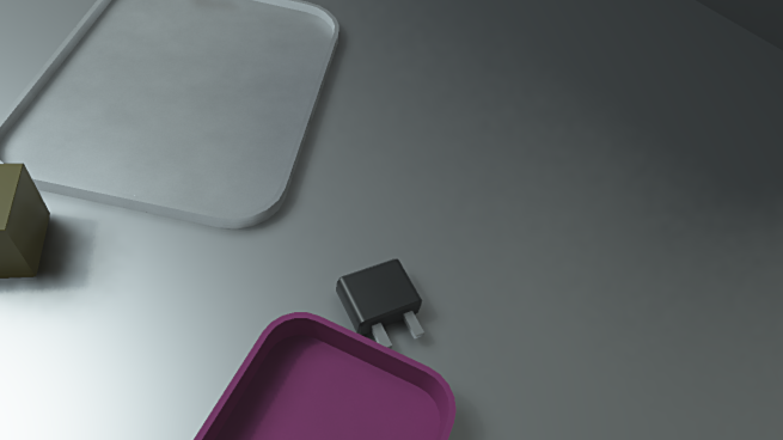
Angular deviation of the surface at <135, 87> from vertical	90 degrees
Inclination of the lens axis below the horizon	52 degrees
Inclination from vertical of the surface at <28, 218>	0 degrees
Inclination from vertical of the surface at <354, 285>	89 degrees
